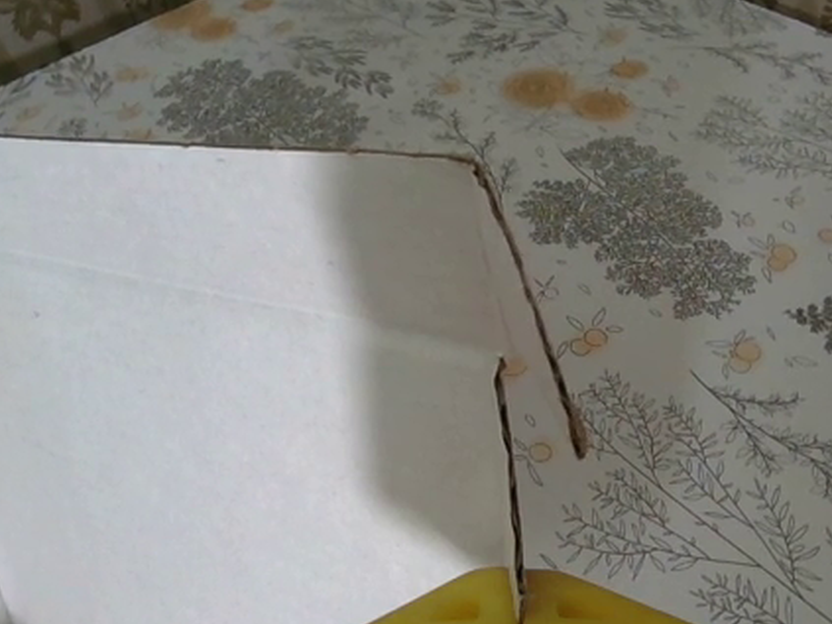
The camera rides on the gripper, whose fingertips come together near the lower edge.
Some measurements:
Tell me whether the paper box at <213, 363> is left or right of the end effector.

left

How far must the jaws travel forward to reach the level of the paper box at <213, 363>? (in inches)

1.7 inches

